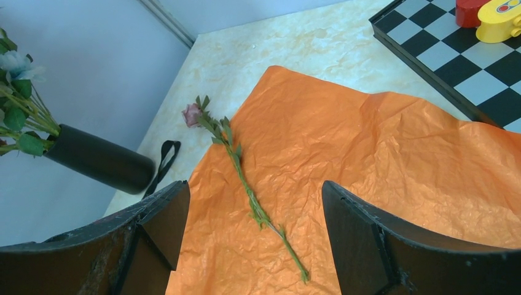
<question>If the black vase tows the mauve rose @ (192, 113) behind it, which way is the pair heading in the image, left or right?</question>
<answer>Left</answer>
<question>Project the centers of the mauve rose @ (192, 113) and the black vase onto the image's horizontal axis. Which end of the resulting interval, left or right, comes from the black vase?</question>
<answer>Left</answer>
